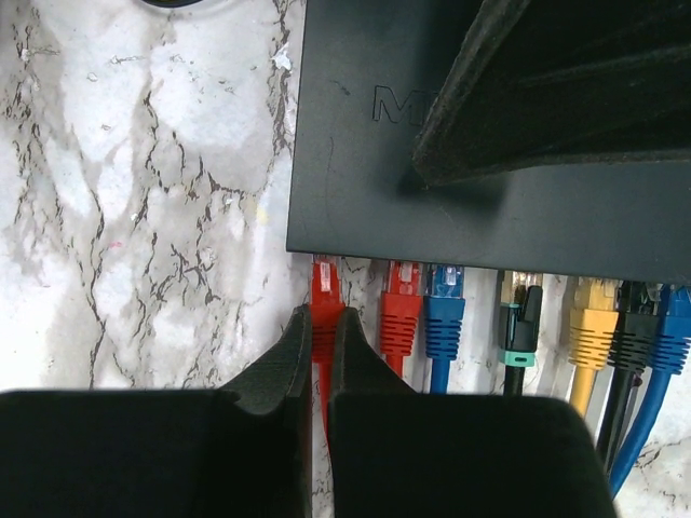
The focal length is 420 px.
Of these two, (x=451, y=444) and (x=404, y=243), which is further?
(x=404, y=243)

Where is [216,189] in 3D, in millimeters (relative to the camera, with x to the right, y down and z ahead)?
(-50, -28, 158)

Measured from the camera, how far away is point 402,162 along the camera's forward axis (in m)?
0.135

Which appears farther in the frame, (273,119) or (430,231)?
(273,119)

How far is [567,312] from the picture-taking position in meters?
0.168

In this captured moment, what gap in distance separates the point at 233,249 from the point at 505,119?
10.6 cm

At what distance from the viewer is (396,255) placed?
0.137m

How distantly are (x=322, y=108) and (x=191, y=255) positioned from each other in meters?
0.073

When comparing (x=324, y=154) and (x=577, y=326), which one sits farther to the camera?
(x=577, y=326)

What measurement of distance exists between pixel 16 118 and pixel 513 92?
0.169 metres

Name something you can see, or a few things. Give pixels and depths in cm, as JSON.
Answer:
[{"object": "red plug", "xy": [325, 284], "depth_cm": 14.3}, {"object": "worktop", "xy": [139, 215], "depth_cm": 15.6}, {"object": "green clip", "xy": [520, 329], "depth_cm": 15.3}, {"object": "switch", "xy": [356, 162], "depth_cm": 13.4}]

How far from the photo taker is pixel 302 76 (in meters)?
0.132

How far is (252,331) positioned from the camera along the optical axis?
0.161 metres

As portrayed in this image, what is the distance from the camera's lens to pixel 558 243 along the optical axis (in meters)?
0.141

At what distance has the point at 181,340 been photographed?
0.159 meters

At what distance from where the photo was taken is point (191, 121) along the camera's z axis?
6.15 inches

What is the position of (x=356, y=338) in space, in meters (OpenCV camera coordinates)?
(0.002, 0.020, 0.112)

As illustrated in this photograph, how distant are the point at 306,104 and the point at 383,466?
12.2 cm
